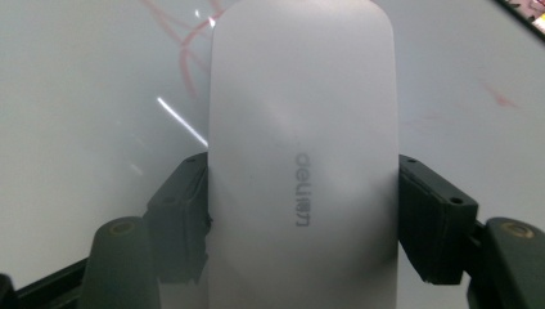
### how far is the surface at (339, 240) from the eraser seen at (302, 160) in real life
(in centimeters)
2.7 cm.

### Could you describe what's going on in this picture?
A dark two-fingered gripper is holding a pale, rounded rectangular object with deli branding, which looks like a whiteboard eraser. Behind it is a glossy whitish surface, probably a whiteboard, with faint red marks and bright reflections.

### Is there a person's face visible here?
No, there isn't.

